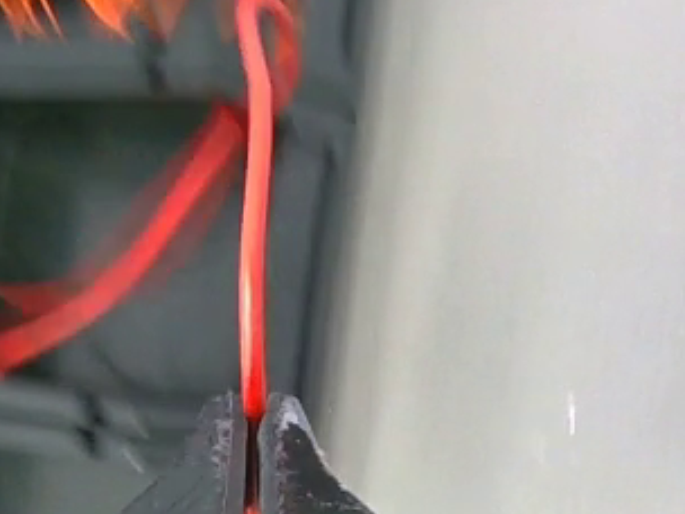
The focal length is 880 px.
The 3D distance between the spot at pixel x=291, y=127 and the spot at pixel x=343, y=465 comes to 13 centimetres.
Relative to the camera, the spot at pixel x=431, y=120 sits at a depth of 35 centimetres.
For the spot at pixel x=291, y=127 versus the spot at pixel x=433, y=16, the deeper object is the spot at pixel x=433, y=16.
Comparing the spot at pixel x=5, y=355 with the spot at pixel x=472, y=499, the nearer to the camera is the spot at pixel x=472, y=499.
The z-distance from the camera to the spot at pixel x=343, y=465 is 33 centimetres.
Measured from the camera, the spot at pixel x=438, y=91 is 35 centimetres away.
